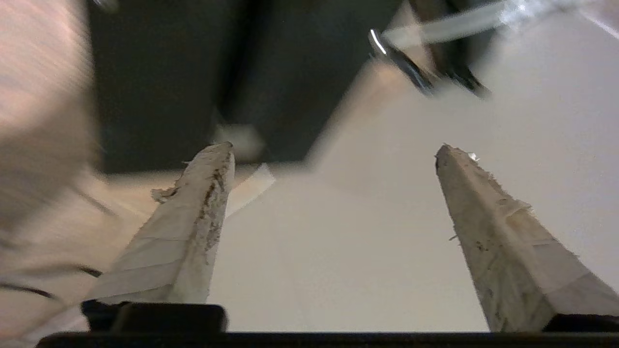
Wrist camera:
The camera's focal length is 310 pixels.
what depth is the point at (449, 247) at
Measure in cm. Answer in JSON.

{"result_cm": 42.6}

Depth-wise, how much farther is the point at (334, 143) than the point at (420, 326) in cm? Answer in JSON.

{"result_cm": 16.0}

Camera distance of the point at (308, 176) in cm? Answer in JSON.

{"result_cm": 55.7}

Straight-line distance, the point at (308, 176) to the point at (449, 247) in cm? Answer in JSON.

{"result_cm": 25.4}

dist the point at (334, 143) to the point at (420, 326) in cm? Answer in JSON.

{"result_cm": 31.6}

